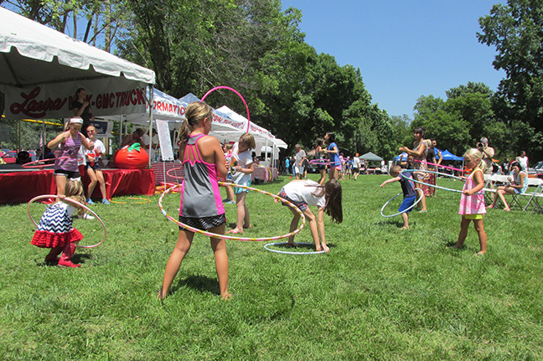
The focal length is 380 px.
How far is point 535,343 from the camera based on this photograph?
3125mm

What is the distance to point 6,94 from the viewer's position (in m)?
14.2

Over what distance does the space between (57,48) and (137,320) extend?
8.08m

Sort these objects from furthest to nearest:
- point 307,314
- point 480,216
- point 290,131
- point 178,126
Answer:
point 290,131 → point 178,126 → point 480,216 → point 307,314

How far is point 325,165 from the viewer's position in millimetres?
15742

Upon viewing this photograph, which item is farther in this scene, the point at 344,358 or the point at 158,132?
the point at 158,132

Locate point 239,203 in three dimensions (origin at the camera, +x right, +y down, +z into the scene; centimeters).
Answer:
(-58, 42, 687)

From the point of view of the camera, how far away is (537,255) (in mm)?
5871

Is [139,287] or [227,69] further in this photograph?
[227,69]

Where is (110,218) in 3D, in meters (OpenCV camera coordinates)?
(-3.22, 0.75, 7.58)

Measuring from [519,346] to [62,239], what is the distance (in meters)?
4.69

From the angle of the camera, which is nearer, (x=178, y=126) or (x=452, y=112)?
(x=178, y=126)

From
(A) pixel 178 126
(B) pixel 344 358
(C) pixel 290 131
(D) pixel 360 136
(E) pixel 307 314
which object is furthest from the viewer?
(D) pixel 360 136

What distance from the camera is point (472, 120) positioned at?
59594 mm

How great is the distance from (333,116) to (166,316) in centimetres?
4231

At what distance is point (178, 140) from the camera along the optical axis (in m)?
3.76

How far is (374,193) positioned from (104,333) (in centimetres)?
1344

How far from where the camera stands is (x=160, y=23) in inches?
727

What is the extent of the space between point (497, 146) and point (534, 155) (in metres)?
17.3

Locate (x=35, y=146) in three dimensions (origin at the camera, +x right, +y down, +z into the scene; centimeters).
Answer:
(-2192, -319, 3528)

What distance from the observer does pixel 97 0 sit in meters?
15.0

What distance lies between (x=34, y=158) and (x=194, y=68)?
940 centimetres

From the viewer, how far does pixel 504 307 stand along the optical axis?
379 centimetres
